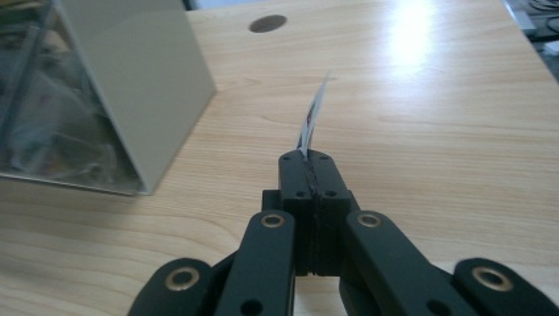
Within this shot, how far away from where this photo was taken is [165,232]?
7.05 inches

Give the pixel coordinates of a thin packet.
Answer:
(311,117)

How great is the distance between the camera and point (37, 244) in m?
0.193

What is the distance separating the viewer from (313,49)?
0.969 ft

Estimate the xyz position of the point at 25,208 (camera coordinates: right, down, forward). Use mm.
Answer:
(-195, 39, 219)

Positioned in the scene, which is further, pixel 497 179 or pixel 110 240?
pixel 110 240

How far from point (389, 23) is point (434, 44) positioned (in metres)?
0.063

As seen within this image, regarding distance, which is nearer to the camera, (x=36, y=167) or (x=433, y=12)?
(x=36, y=167)

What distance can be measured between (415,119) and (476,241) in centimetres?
9.1

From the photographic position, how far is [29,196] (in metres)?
0.228

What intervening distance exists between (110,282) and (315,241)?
0.475ft

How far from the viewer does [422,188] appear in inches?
6.50

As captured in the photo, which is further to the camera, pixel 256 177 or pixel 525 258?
pixel 256 177

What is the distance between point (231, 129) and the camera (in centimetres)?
23.4

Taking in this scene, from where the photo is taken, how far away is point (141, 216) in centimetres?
19.1

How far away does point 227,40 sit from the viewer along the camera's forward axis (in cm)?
35.5

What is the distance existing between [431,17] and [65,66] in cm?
32.0

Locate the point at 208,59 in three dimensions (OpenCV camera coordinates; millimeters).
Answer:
(-79, -113, 328)
